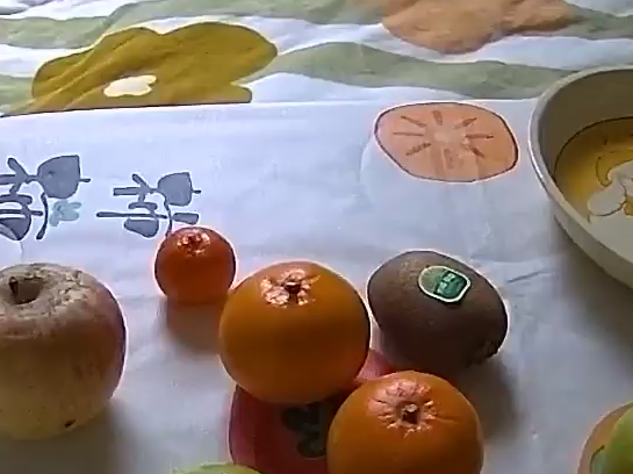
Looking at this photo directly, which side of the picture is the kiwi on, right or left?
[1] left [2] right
2
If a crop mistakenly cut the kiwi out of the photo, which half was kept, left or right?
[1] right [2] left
2
